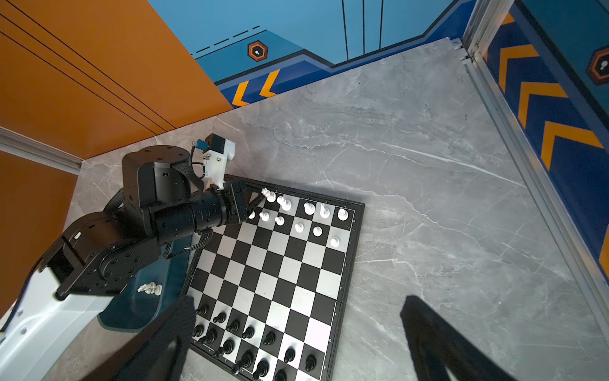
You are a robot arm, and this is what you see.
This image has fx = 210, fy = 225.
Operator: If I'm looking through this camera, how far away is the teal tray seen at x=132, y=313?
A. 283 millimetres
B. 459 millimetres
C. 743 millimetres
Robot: B
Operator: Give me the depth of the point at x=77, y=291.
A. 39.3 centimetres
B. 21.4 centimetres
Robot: B
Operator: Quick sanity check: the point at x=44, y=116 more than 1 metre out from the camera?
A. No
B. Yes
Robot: A
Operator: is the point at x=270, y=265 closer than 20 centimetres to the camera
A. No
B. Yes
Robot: A
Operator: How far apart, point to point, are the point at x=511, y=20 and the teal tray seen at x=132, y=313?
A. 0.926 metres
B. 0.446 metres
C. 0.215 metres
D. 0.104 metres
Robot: A
